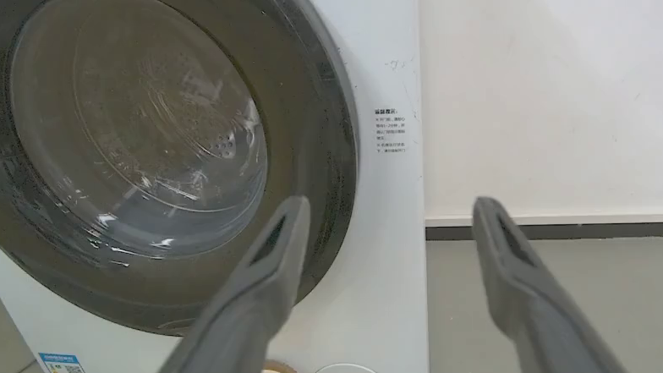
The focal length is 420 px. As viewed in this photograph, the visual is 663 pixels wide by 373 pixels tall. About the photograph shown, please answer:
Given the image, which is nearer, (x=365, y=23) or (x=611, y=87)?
(x=365, y=23)

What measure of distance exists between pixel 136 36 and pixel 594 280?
0.92 metres

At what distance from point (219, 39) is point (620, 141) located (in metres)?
0.86

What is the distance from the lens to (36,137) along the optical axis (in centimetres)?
52.3

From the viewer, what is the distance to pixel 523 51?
2.648 ft

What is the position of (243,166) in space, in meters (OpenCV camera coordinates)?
(-0.104, -0.024, 0.515)

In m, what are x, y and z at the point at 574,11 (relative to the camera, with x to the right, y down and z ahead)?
(0.473, -0.344, 0.755)

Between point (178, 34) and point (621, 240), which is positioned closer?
point (178, 34)

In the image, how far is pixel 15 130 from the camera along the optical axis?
50.8 cm

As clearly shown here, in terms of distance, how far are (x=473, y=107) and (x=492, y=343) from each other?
483mm

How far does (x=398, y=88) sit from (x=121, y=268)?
398mm

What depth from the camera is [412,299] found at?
1.629 feet

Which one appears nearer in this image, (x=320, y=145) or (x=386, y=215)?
(x=320, y=145)

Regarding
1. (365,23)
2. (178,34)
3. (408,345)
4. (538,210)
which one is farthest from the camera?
(538,210)

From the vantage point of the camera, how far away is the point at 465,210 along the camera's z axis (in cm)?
97.9

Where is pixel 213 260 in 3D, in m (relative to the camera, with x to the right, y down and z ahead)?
(-0.138, 0.088, 0.511)

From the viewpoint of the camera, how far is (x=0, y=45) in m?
0.46

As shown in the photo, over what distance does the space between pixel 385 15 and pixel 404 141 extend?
11.9cm

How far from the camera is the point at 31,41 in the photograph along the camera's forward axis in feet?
1.52

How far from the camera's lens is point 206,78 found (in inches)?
18.39

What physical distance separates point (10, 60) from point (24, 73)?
0.02 m

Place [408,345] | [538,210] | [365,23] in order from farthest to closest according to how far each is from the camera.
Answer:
1. [538,210]
2. [408,345]
3. [365,23]

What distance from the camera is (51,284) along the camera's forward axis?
0.56 m
